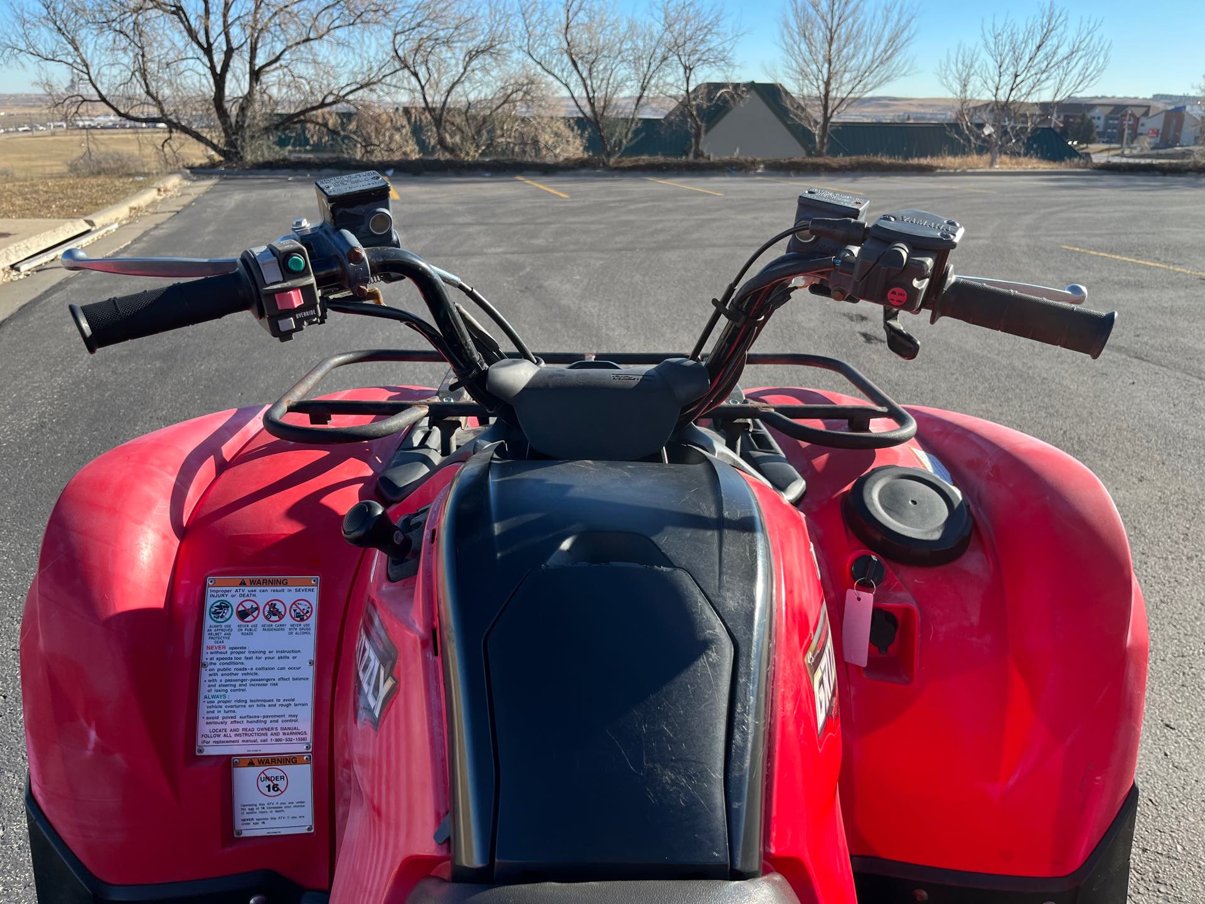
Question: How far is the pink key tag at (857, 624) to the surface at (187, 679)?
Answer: My estimate is 494 mm.

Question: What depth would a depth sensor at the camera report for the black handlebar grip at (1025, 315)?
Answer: 849 mm, roughly.

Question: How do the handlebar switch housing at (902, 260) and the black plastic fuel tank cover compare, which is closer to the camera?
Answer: Should be the handlebar switch housing.

